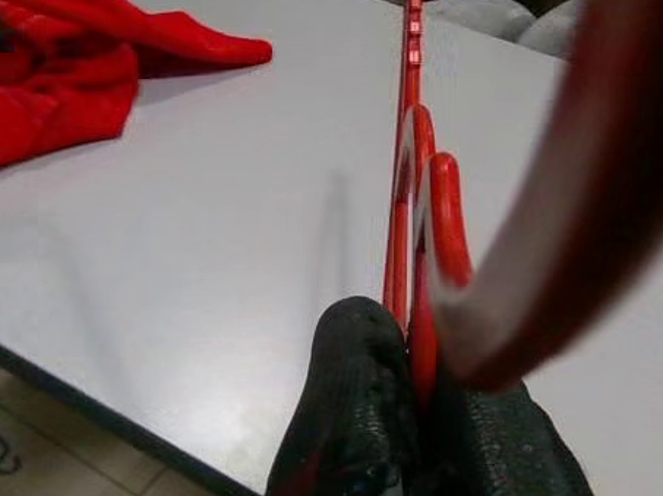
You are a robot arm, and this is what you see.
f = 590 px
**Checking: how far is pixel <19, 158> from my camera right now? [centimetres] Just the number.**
35.0

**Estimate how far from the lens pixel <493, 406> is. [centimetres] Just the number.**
6.8

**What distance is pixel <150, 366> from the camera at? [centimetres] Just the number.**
24.1

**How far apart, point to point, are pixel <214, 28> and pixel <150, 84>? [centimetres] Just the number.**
14.6

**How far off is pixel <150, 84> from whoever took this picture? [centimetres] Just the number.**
46.6

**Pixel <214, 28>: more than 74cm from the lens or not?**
nope

